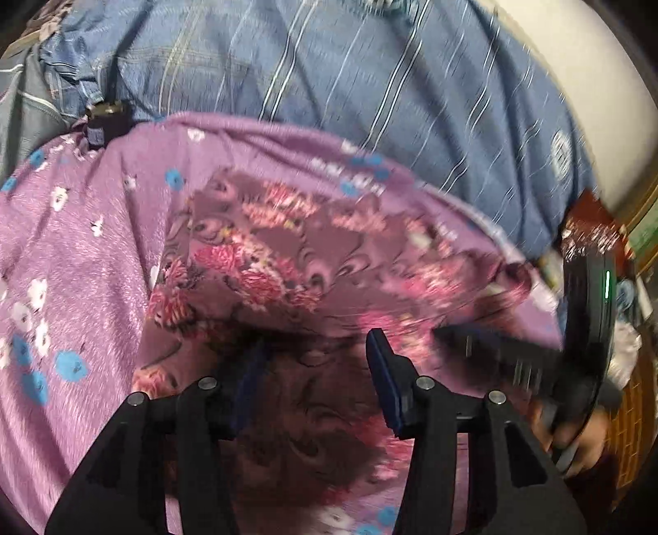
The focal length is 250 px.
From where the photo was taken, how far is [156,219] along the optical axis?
0.138 metres

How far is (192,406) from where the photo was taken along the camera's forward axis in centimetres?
6.4

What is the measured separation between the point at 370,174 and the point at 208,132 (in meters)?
0.190

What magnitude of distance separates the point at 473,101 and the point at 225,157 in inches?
14.70

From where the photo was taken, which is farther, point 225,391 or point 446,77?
point 446,77

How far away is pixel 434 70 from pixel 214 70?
293 millimetres

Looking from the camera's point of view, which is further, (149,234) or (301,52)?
(301,52)

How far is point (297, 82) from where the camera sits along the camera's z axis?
0.248 meters

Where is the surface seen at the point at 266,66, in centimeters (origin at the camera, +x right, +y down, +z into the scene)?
(-6.0, -24.5, 23.0)

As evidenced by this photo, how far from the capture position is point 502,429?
5.2cm

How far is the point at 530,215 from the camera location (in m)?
0.410

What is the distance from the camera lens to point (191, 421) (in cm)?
5.8

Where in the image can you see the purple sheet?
(82, 263)

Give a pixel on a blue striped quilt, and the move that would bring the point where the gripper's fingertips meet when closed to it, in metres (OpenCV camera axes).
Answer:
[329,69], offset (0.017, -0.285, 0.114)

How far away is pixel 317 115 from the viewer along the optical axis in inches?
10.87

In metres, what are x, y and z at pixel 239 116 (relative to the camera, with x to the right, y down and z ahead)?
(-0.094, -0.190, 0.262)

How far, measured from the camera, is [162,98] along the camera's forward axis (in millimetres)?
228

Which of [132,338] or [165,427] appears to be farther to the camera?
[132,338]

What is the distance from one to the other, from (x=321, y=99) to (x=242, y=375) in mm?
312
